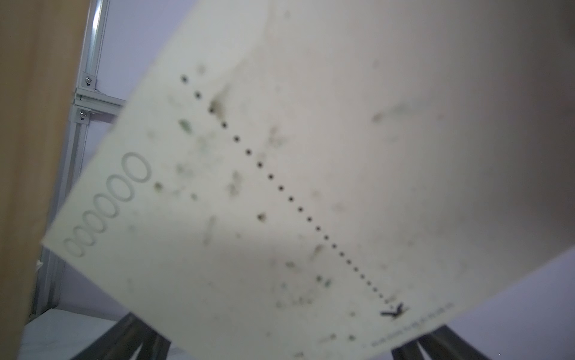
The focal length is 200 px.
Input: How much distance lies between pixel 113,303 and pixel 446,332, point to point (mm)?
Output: 598
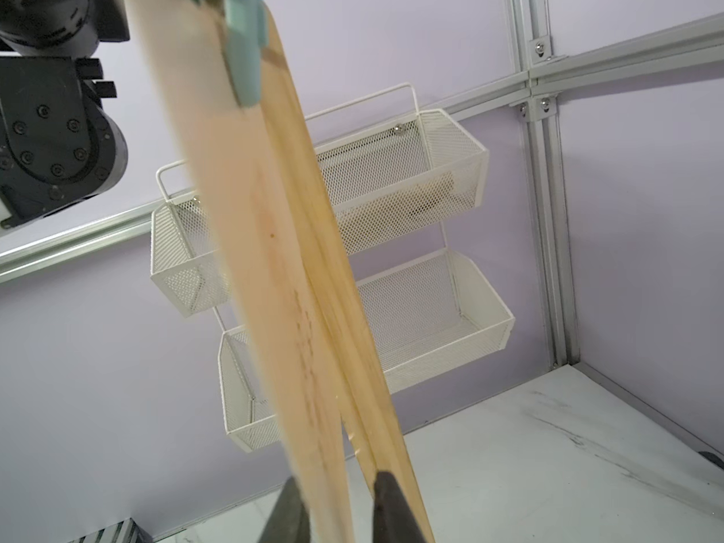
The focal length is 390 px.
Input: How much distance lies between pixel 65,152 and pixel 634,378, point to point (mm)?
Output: 663
